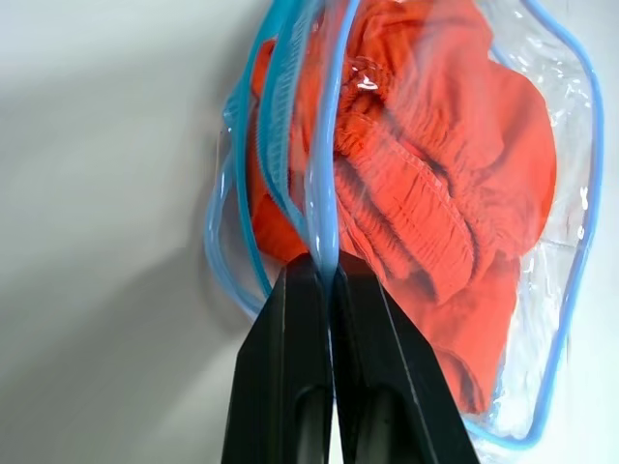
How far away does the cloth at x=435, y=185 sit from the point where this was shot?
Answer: The camera sees the cloth at x=435, y=185 at a depth of 5.4 in.
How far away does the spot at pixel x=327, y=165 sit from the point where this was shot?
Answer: The camera sees the spot at pixel x=327, y=165 at a depth of 3.7 in.
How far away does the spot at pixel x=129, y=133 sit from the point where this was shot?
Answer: The camera sees the spot at pixel x=129, y=133 at a depth of 4.8 in.
